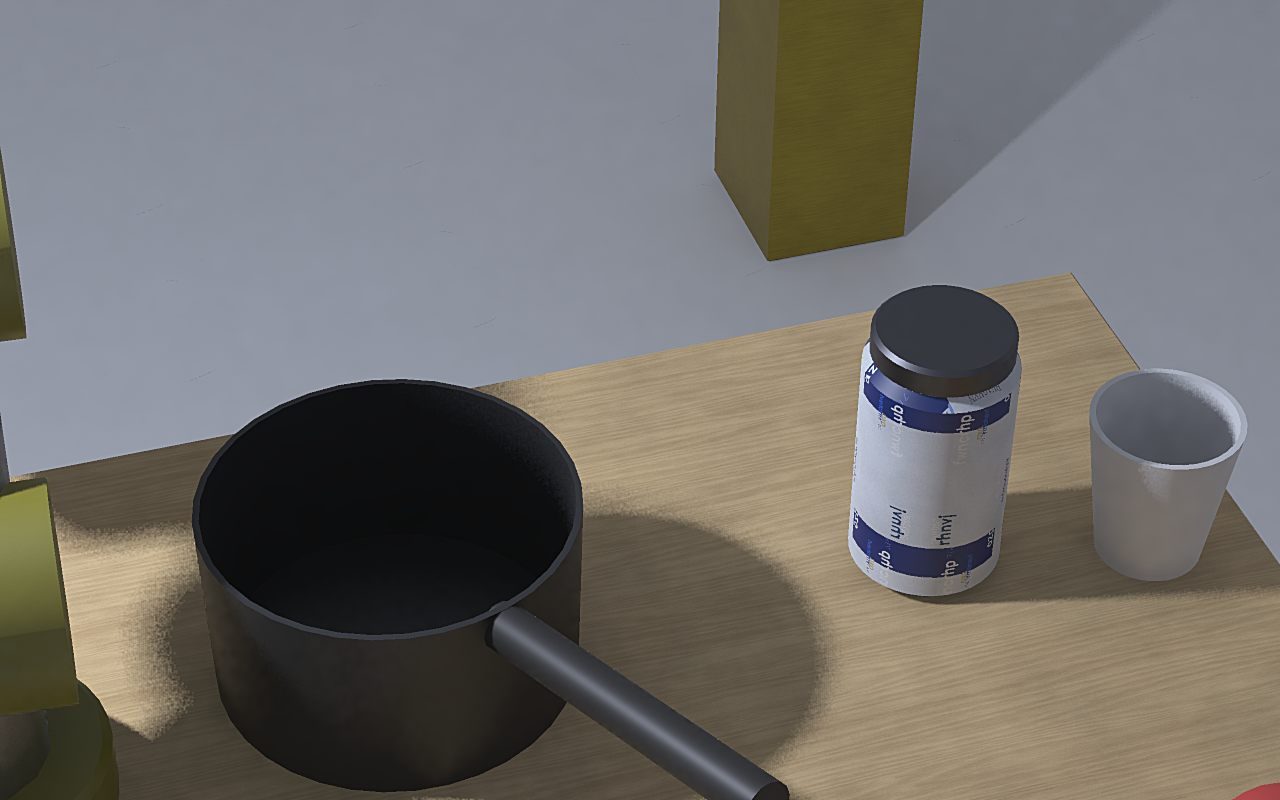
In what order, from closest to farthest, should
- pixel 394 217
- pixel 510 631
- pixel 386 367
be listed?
pixel 510 631, pixel 386 367, pixel 394 217

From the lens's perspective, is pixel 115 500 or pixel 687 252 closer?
pixel 115 500

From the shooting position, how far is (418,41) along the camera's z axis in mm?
3047

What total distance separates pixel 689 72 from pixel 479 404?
5.705 ft

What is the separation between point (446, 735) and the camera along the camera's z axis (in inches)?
48.34

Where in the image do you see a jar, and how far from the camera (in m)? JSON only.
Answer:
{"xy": [934, 440], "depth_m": 1.274}

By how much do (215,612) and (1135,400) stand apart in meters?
0.443

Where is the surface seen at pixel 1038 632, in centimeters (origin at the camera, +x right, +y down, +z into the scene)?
(18.4, 10.8, 132.5)

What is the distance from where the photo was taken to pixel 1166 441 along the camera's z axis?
1.365m

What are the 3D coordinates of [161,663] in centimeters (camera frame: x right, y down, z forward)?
(-21.8, 12.0, 130.4)

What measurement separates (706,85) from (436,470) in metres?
1.694

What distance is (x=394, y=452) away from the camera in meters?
1.336

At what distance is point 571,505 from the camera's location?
1272mm

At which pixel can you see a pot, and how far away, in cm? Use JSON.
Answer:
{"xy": [406, 556], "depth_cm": 135.5}

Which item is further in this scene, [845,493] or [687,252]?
[687,252]

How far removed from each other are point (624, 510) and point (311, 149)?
1569 mm

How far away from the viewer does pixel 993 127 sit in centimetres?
293.4

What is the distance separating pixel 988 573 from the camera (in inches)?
52.94

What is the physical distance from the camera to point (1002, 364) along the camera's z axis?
126.2 cm
